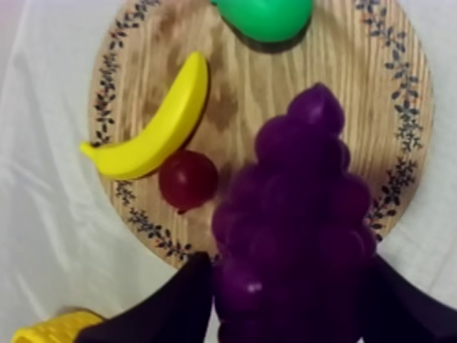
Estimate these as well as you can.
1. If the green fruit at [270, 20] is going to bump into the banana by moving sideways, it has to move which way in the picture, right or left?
left
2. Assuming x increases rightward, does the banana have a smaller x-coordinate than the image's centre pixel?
yes
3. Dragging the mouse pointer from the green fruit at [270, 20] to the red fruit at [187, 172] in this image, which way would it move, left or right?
left
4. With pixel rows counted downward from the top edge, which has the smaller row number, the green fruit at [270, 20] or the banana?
the green fruit
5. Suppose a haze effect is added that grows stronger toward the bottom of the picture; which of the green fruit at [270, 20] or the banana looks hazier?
the banana
